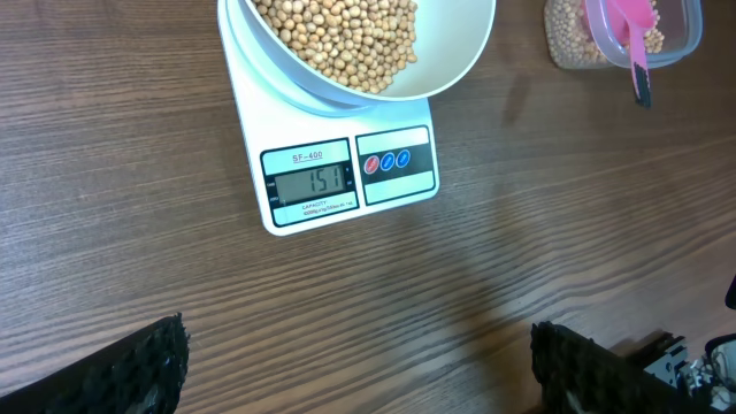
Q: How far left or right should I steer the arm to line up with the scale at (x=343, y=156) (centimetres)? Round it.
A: About 2cm left.
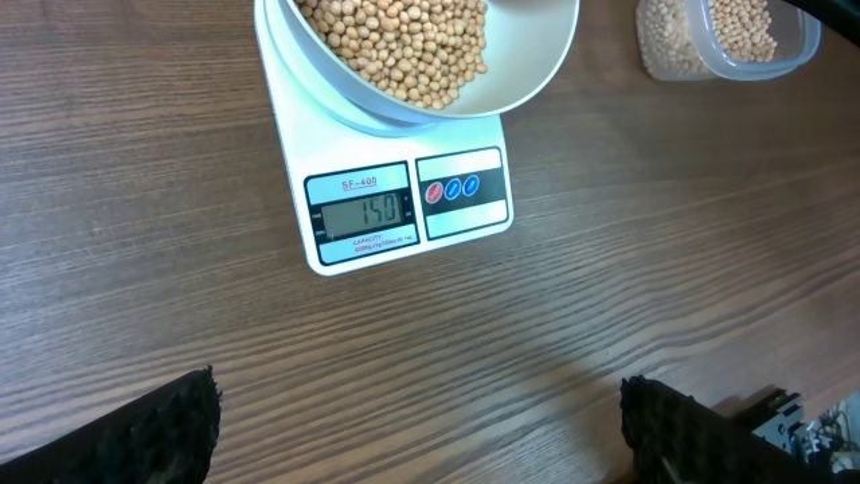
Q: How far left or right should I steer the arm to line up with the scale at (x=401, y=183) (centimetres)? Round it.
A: About 2cm left.
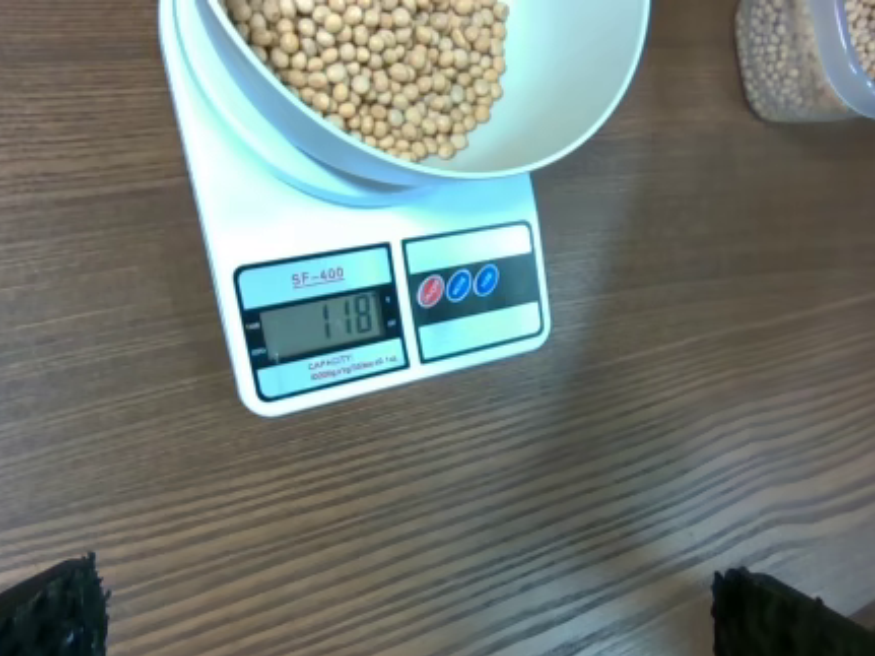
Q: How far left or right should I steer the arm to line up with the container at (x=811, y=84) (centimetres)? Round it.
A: About 21cm right.
